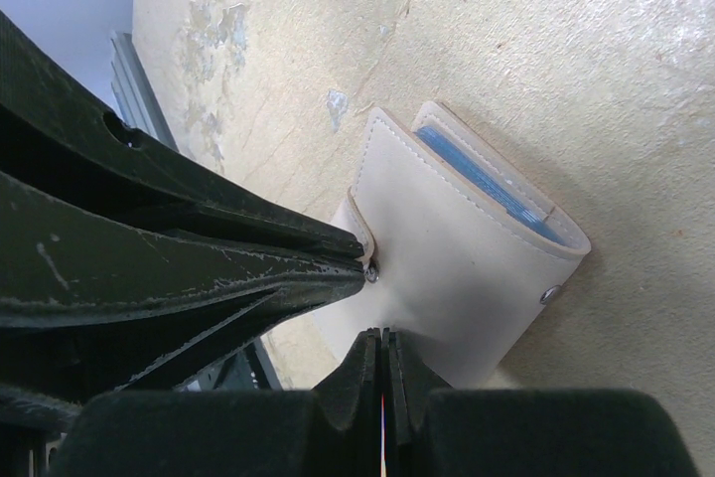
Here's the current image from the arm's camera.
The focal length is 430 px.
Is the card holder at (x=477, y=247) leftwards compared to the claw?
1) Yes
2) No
2
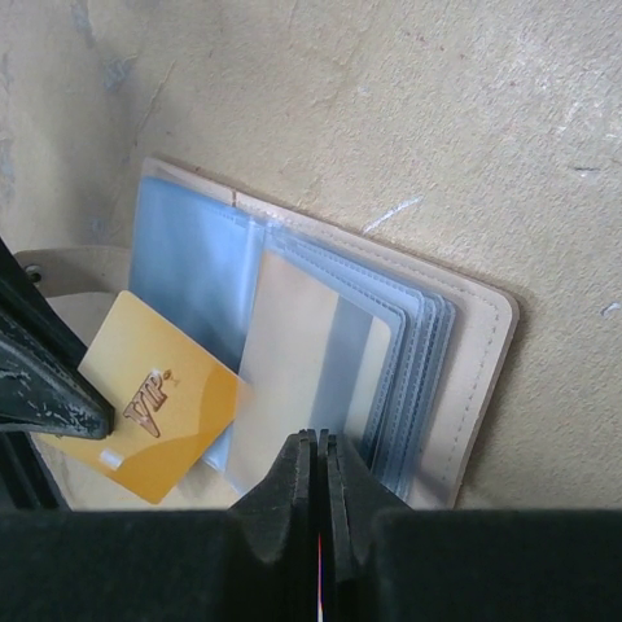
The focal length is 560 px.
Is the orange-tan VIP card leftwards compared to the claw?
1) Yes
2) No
1
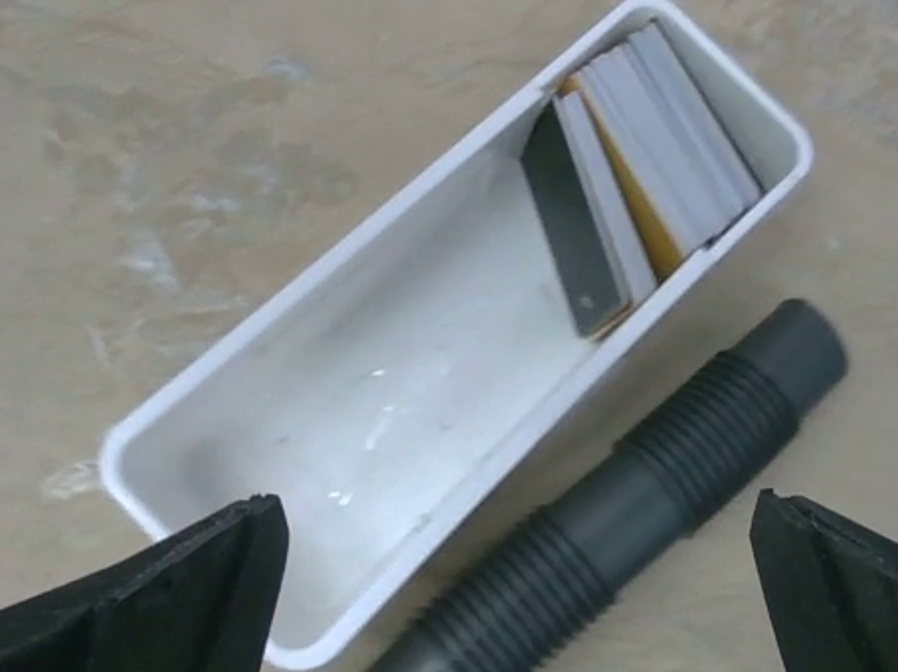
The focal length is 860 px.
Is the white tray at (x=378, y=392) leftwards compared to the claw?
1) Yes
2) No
1
